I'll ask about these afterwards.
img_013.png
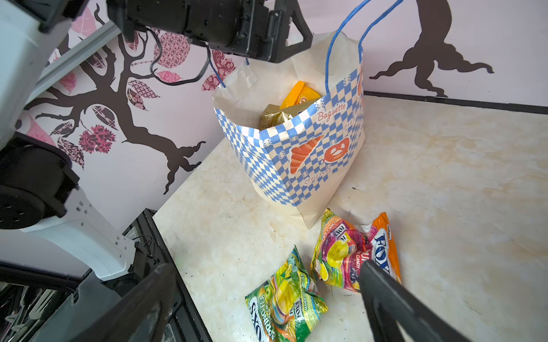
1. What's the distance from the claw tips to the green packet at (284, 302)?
Approx. 29.0 cm.
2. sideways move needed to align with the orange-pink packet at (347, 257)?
Right 13.8 cm.
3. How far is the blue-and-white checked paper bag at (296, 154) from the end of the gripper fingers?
Approx. 21.1 cm.
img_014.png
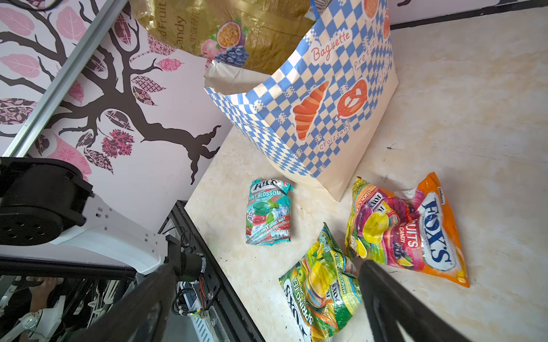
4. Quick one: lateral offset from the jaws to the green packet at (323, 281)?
Right 9.2 cm.
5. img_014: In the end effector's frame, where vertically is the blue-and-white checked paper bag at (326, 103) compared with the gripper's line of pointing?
Up 3.9 cm.
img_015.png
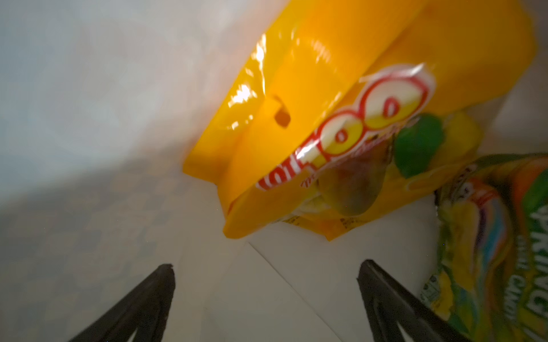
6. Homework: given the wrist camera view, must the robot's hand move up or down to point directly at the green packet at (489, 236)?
Up.
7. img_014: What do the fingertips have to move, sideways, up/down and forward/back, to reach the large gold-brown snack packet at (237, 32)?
Left 3.1 cm / up 11.4 cm / forward 20.7 cm.
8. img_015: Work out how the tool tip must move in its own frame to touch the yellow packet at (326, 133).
Right 2.3 cm / up 6.5 cm / forward 0.6 cm.
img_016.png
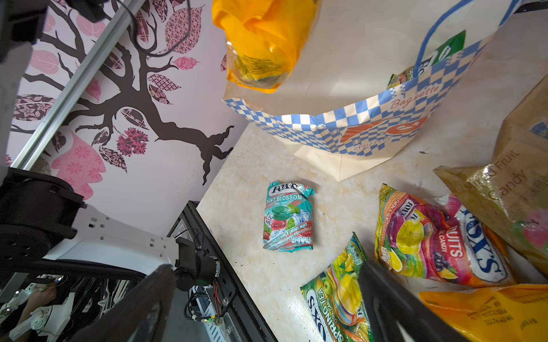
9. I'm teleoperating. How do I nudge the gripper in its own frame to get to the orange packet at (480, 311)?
Right 21.7 cm / down 12.5 cm / forward 4.6 cm.
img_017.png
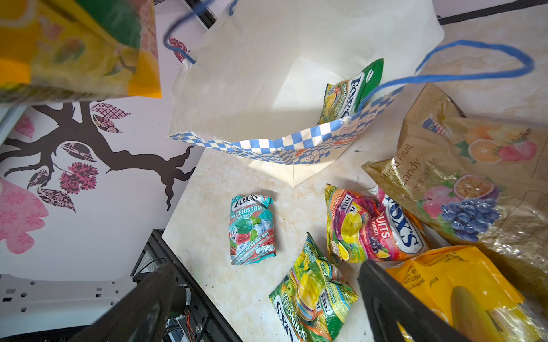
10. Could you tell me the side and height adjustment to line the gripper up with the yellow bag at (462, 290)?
Right 20.1 cm / down 10.9 cm.
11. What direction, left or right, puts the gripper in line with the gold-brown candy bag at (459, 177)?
Right.
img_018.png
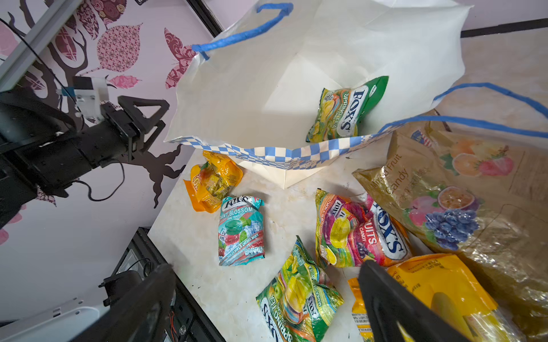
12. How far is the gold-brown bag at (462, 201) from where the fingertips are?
Approx. 26.3 cm.
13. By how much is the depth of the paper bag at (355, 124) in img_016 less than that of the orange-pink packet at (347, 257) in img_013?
12.9 cm.
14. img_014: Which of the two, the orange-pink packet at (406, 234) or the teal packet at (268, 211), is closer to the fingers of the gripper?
The orange-pink packet.
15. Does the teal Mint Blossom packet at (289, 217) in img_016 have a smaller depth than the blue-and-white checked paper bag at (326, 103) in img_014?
No.
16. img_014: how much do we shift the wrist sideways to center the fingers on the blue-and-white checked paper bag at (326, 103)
Right 8.1 cm.
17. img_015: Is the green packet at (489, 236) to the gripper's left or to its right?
Right.
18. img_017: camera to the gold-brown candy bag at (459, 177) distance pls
Approx. 22.4 cm.
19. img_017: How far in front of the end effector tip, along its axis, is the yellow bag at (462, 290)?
Approx. 5.6 cm.
